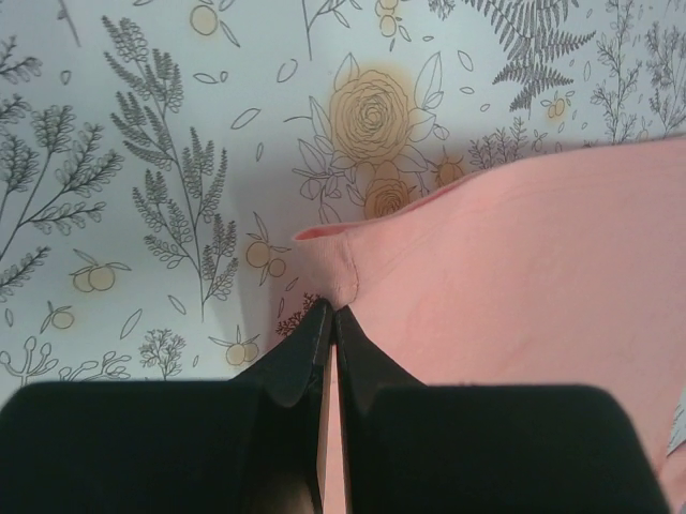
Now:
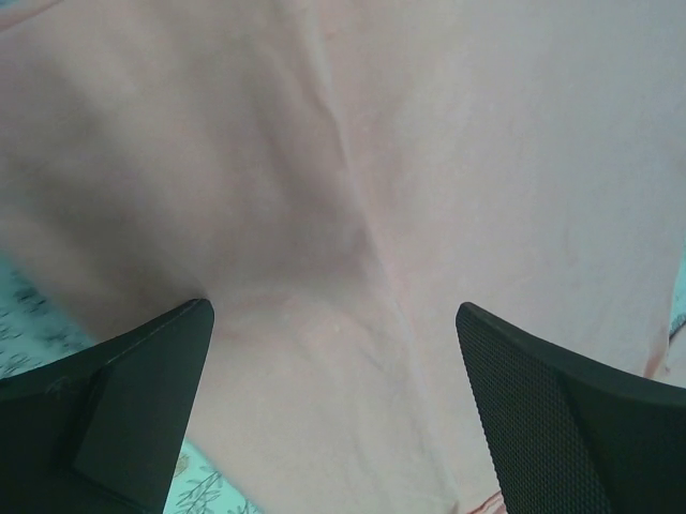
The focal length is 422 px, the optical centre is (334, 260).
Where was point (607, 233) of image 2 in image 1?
hidden
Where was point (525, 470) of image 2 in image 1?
on the gripper
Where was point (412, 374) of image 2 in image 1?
hidden
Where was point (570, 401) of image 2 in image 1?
on the gripper
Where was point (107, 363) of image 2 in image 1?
on the gripper
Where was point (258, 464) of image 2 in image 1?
out of view
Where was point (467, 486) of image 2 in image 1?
out of view
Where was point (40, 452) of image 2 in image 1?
on the gripper
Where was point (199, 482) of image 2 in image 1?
out of view
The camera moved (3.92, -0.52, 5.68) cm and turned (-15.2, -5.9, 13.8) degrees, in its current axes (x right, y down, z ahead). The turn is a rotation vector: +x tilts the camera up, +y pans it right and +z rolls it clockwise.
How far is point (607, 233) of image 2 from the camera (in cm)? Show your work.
Same point in image 1: hidden, so can't triangulate
Depth by eye ≈ 26.5 cm
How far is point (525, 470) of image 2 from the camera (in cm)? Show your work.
Same point in image 1: it moves with the camera, so can't triangulate
Depth by eye ≈ 9.5 cm
